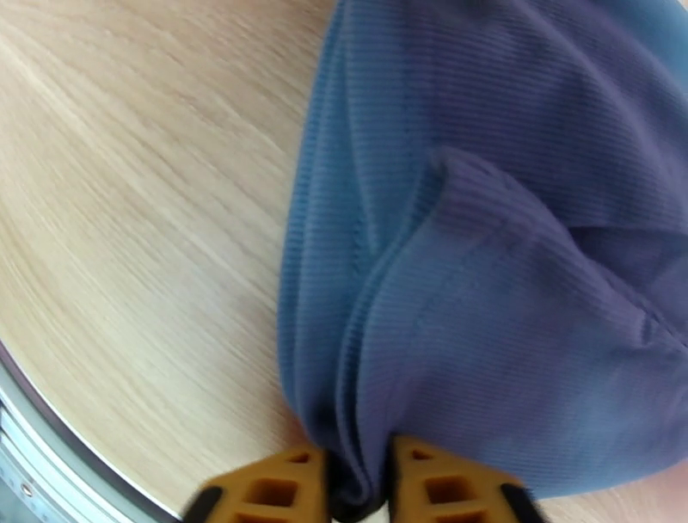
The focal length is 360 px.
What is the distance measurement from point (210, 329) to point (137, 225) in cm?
3.1

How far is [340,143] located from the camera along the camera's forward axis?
0.069 m

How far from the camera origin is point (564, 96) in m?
0.064

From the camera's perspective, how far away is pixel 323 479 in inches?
2.65

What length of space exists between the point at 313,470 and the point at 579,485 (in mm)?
104

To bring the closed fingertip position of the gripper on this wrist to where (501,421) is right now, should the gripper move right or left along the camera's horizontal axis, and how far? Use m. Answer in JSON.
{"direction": "right", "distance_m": 0.036}

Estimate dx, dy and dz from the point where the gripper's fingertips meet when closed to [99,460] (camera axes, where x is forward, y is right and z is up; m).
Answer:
(0.005, -0.102, -0.024)

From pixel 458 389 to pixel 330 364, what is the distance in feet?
0.103

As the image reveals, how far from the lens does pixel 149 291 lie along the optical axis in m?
0.079

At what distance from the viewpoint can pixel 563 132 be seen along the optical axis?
66 millimetres

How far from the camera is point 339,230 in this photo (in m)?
0.072

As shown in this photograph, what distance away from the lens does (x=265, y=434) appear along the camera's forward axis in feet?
0.293

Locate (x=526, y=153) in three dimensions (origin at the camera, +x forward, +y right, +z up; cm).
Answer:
(6.9, 3.7, 2.5)

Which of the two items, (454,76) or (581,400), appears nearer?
(454,76)

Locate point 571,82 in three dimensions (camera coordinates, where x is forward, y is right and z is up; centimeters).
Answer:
(6.2, 4.9, 4.3)

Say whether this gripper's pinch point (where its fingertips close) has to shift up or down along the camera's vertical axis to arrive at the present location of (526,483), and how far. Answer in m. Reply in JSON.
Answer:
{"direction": "down", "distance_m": 0.021}

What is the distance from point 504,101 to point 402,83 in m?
0.022

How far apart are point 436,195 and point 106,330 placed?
9.2 cm

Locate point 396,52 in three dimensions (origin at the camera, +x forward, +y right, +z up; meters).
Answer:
(0.062, 0.008, 0.043)

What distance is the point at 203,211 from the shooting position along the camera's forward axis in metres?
0.075

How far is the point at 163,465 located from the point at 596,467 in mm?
154

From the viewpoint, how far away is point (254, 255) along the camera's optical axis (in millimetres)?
77

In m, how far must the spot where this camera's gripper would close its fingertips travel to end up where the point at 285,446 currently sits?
0.022
